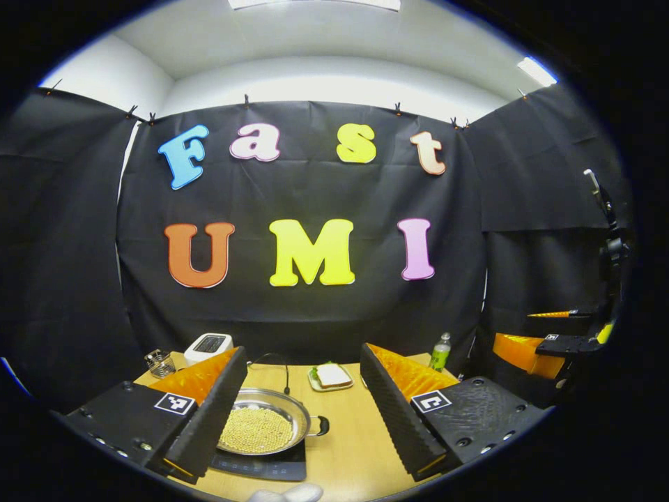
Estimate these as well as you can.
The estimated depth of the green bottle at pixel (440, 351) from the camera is 0.600 m.
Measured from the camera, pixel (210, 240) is 0.773 m away.
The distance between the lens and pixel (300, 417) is 0.386 m.
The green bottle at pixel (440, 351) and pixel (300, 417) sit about 0.479 m from each other.
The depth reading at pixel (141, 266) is 0.676 m.
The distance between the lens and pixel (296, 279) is 0.849 m.
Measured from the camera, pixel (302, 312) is 0.837 m away.
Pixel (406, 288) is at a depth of 0.907 m.
